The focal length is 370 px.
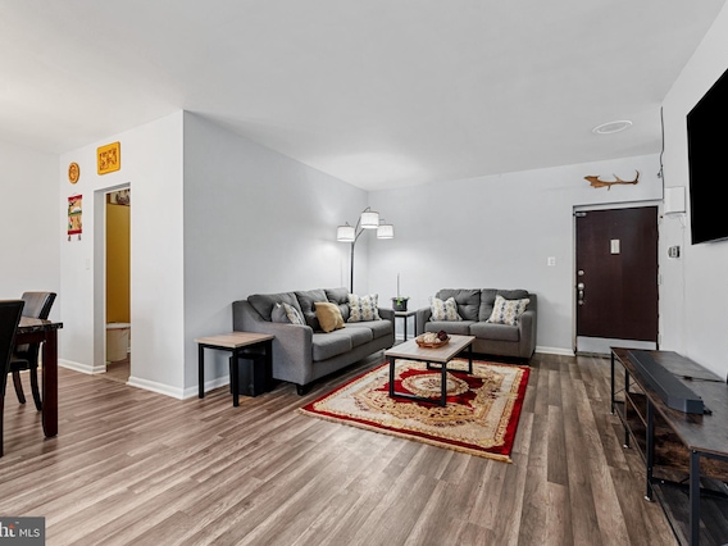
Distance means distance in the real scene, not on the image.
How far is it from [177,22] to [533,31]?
210 centimetres

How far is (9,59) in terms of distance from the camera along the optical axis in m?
2.51

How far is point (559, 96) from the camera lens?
120 inches

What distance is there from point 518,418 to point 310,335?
1858 millimetres

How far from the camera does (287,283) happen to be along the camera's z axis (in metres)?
4.60

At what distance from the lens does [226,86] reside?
2883 millimetres

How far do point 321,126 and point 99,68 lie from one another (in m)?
1.78

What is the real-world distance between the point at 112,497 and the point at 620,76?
4175 mm

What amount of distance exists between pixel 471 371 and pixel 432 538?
8.30 feet

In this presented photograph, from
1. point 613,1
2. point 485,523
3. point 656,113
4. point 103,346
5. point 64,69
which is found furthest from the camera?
point 103,346

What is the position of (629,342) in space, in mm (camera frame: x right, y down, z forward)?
(3452, 907, 4756)

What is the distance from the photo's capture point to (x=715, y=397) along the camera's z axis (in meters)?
1.69

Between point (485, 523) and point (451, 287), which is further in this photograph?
point (451, 287)

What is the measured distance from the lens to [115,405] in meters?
3.14

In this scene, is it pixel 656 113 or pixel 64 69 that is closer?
pixel 64 69

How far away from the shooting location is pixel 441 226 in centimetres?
584

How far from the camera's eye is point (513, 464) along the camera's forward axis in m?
2.14

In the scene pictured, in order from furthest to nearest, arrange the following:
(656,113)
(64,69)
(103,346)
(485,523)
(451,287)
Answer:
(451,287) > (103,346) > (656,113) > (64,69) > (485,523)

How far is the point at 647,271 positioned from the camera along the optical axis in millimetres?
4649

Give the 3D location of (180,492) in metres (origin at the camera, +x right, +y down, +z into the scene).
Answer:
(-0.93, 1.12, 1.88)

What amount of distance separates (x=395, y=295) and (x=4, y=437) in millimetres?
4826

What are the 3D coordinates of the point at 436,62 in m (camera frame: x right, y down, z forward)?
(0.50, -1.46, 2.54)

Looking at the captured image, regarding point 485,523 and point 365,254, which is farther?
point 365,254
